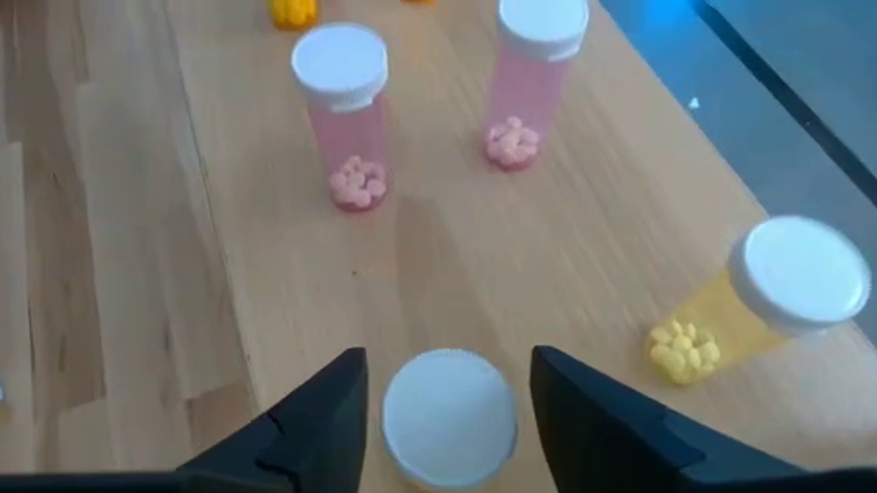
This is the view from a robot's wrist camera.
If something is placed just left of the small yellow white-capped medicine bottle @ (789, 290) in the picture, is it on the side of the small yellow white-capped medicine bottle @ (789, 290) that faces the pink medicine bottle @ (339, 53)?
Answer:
Yes.
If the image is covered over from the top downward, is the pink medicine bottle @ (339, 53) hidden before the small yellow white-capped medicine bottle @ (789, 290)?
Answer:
Yes.
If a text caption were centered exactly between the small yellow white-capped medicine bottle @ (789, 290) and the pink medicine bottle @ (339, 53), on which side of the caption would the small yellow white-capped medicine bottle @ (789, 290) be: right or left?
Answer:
Right.
